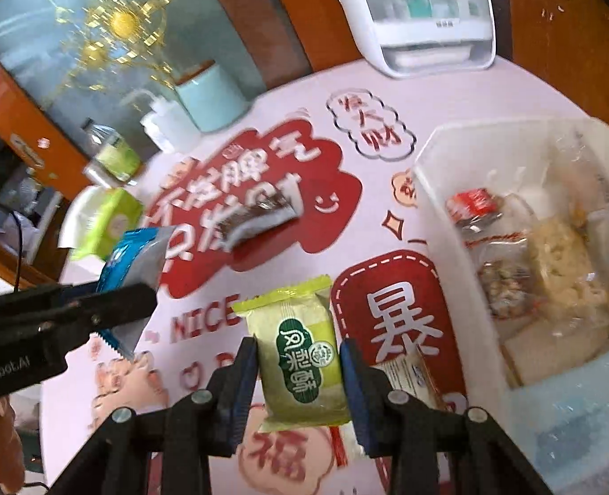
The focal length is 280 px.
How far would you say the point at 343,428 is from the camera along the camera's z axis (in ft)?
0.535

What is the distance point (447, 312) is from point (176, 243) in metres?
0.328

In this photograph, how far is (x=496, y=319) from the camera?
0.143m

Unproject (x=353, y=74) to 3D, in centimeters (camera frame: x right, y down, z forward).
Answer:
(9.6, -34.4, 45.3)

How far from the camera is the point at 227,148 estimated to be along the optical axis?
43.3 cm

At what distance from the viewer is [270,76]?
545 millimetres

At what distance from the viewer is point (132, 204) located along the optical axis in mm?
401

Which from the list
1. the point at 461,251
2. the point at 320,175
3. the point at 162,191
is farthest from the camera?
the point at 162,191

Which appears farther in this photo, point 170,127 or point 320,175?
point 170,127

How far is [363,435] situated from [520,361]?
14.3 centimetres

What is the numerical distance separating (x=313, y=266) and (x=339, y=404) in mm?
155

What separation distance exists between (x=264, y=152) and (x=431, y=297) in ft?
0.994

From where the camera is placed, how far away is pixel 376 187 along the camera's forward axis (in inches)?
10.75

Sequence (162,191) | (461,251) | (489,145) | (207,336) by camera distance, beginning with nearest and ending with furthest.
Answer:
(461,251) < (489,145) < (207,336) < (162,191)

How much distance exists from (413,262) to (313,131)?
251 millimetres

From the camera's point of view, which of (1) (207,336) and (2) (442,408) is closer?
(2) (442,408)

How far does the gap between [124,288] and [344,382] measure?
11.6cm

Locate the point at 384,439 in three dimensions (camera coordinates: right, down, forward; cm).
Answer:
(2.4, 5.4, 6.1)

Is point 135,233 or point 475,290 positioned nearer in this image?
point 475,290

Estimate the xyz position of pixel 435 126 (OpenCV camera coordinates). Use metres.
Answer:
(0.168, -0.160, 0.299)

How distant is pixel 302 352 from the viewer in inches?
4.45

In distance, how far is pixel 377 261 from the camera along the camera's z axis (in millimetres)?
228

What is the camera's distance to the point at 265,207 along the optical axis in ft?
0.988
